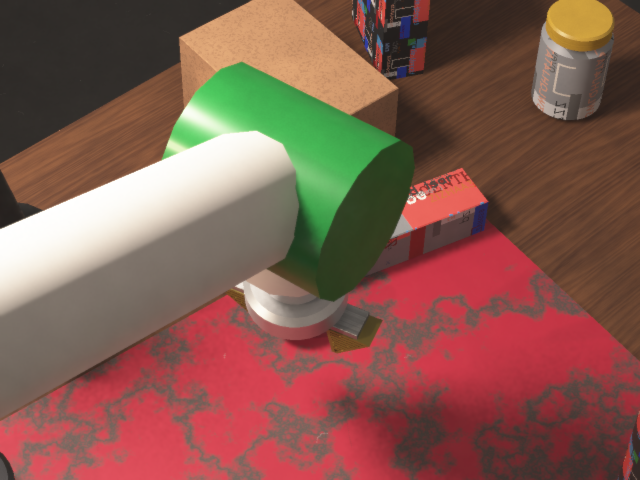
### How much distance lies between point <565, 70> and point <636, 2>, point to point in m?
1.47 metres

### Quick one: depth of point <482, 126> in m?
1.32 metres

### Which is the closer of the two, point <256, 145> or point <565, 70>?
point <256, 145>

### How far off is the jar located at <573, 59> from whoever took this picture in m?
1.26 metres

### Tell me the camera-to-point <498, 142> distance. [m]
1.31 metres

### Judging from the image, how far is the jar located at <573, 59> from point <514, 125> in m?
0.09 metres

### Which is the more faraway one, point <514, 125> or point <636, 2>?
point <636, 2>

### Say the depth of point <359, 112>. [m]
1.21 metres

